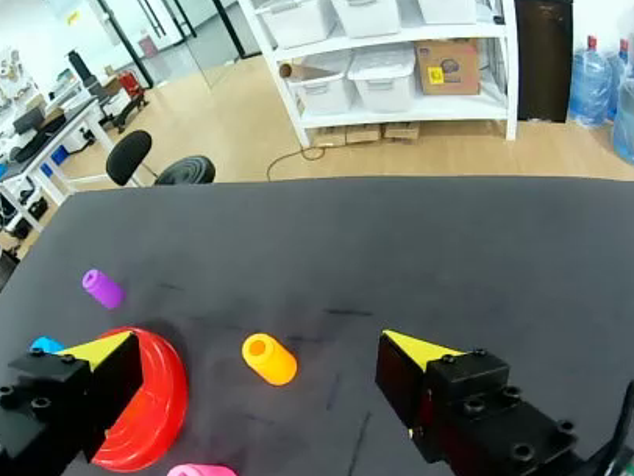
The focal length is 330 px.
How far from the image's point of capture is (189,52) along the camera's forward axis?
3191 millimetres

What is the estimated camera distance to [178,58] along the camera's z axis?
10.693ft

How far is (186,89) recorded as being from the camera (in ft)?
10.141

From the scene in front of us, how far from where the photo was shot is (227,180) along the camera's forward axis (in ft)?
5.733

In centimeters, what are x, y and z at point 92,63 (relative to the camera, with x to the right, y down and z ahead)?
(-294.9, -237.7, 323.1)

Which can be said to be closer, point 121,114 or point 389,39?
point 389,39

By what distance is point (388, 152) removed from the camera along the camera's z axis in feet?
4.961

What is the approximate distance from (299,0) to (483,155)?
102.3 centimetres

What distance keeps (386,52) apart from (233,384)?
154.3 cm

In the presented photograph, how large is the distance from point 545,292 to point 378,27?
1.176 meters

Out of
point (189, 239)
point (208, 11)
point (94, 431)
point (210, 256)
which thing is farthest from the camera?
point (208, 11)

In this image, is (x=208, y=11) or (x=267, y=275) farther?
(x=208, y=11)

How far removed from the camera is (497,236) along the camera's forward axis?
0.983 feet

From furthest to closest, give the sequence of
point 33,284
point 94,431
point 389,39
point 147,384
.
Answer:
point 389,39 > point 33,284 > point 147,384 > point 94,431

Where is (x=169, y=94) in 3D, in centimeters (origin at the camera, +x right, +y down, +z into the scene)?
(-163.1, -163.3, 321.2)

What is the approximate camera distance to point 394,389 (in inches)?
3.83

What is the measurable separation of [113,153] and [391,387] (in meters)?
1.374

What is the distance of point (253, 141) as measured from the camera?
1911 millimetres

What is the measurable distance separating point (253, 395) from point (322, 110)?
4.781 ft

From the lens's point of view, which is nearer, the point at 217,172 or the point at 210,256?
the point at 210,256

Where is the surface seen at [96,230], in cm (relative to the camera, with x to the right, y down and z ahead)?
(-41.5, -1.1, 52.6)

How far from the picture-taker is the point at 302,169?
1.610 metres

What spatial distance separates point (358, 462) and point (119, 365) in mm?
209
